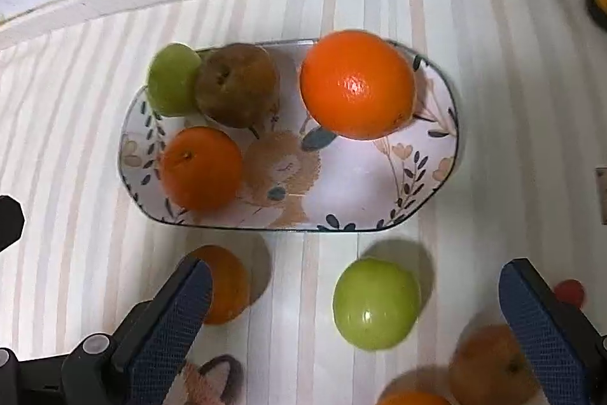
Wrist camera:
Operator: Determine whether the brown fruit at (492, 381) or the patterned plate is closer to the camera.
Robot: The brown fruit
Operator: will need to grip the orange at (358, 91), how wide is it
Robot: 8 cm
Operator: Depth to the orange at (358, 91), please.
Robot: 24 cm
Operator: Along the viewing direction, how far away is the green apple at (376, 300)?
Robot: 22 cm
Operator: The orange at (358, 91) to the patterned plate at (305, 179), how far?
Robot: 9 cm
